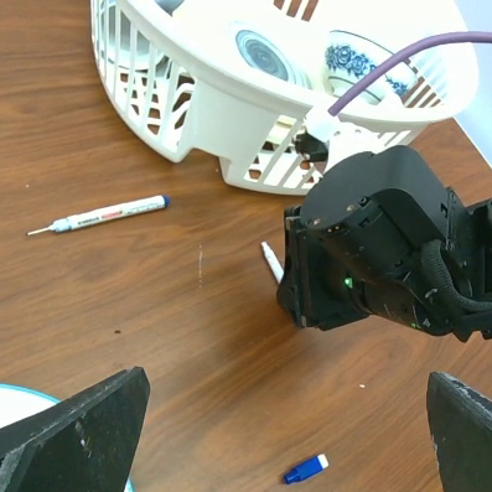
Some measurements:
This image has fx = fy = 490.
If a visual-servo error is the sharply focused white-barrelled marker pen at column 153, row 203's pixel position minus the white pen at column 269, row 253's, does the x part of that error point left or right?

left

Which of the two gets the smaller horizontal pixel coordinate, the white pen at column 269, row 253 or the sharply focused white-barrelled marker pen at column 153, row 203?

the sharply focused white-barrelled marker pen

